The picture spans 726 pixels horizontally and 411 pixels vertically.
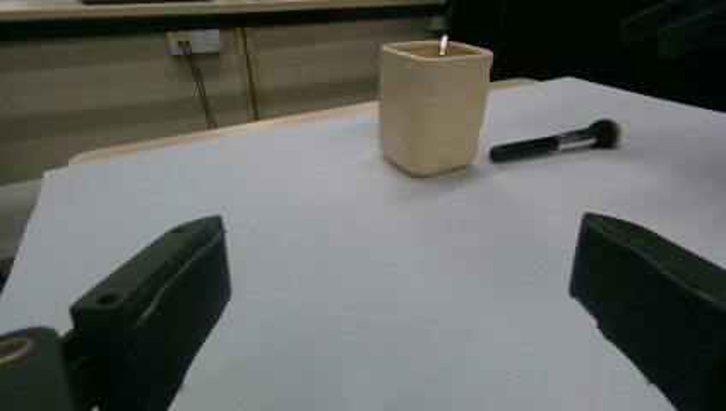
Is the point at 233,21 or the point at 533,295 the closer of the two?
the point at 533,295

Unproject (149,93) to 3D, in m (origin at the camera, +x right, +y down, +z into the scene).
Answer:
(-0.742, -0.390, 1.280)

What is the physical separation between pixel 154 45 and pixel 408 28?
1.070 metres

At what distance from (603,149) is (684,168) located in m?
0.073

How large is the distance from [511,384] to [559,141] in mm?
299

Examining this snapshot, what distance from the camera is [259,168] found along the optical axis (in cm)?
36.9

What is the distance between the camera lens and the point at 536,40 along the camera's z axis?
1312 mm

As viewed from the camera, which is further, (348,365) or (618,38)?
(618,38)

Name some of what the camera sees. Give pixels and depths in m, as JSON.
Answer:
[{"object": "brush", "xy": [555, 139], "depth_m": 0.394}, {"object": "cup", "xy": [437, 107], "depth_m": 0.311}]

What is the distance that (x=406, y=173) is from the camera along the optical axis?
361 mm

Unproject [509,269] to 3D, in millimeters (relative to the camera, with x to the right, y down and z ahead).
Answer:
(97, 43, 247)

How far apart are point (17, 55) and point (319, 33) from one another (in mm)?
969

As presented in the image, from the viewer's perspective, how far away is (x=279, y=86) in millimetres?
1532

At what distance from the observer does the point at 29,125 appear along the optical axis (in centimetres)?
115.8

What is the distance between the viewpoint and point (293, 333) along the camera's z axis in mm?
204

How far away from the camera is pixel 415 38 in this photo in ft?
5.807

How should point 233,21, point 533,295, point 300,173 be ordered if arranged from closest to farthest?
point 533,295 < point 300,173 < point 233,21

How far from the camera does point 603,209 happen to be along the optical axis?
0.308m
